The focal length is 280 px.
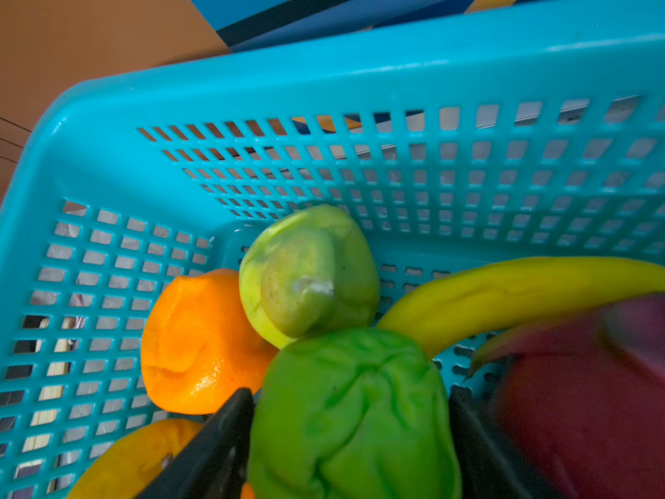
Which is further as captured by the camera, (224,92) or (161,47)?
(161,47)

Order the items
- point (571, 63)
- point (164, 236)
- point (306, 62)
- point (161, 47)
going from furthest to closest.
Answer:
point (164, 236)
point (161, 47)
point (306, 62)
point (571, 63)

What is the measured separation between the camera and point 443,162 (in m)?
0.104

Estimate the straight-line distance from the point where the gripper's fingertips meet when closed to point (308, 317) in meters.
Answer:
0.031

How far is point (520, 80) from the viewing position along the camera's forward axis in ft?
0.231

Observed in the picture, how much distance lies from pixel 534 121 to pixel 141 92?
0.493ft

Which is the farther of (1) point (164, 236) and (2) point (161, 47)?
(1) point (164, 236)

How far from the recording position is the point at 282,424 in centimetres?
7.5

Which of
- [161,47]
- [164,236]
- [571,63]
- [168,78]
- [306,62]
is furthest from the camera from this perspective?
[164,236]

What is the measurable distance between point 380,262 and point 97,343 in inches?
7.39

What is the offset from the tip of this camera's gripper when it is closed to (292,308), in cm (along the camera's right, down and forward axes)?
(-2.0, -2.7, 1.4)

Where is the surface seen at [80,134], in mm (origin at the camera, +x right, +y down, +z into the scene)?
(-123, -53, 144)

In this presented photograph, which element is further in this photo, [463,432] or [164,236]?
[164,236]

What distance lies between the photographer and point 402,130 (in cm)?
9.7

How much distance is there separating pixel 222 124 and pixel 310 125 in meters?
0.041

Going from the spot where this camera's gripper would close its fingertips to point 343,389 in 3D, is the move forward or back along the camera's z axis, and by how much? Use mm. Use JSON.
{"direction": "back", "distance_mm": 18}

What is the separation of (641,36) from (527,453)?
0.099 m

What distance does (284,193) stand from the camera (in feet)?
0.521

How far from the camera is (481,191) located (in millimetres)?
114

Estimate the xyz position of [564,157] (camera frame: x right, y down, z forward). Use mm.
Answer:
(79, -29, 89)

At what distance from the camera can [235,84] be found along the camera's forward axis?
3.94 inches

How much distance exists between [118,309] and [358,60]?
0.182m

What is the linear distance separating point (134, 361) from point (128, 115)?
14.7 centimetres

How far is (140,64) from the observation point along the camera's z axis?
176 millimetres

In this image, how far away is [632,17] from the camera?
5.6cm

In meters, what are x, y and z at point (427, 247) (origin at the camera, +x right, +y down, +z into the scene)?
(0.056, -0.001, 0.161)

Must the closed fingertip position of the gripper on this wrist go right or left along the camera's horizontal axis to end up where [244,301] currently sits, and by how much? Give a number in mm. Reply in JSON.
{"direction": "left", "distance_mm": 44}
